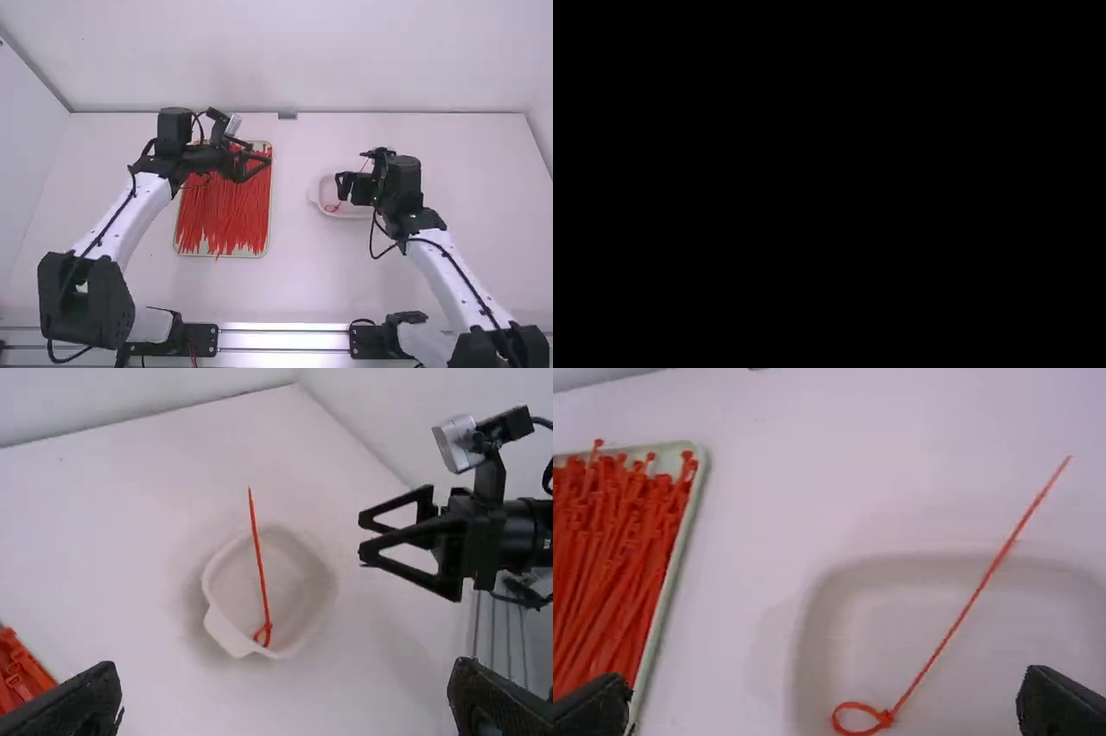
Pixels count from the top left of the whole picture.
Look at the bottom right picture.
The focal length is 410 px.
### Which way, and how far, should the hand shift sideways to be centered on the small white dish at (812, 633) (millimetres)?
8mm left

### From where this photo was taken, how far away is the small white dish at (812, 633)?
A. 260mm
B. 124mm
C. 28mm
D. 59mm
A. 260mm

